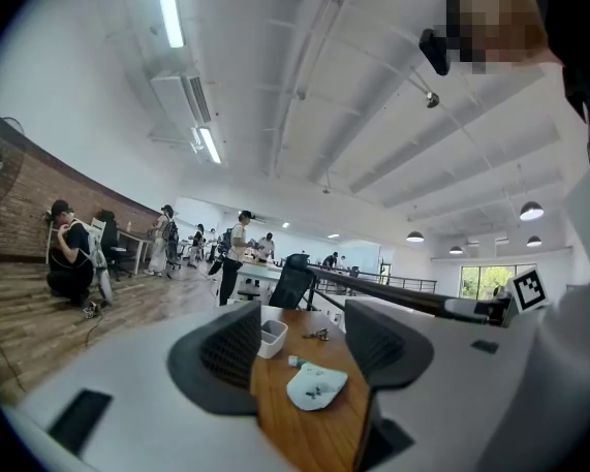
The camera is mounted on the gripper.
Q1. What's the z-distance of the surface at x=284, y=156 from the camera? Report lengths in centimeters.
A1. 366.6

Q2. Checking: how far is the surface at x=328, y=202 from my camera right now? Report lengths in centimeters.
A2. 473.8

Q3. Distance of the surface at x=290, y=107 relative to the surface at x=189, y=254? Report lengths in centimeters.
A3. 556.7

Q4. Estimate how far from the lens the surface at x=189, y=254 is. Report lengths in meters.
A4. 5.096

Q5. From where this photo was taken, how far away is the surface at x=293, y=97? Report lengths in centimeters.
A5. 184.1

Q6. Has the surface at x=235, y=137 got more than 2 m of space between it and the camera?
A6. Yep

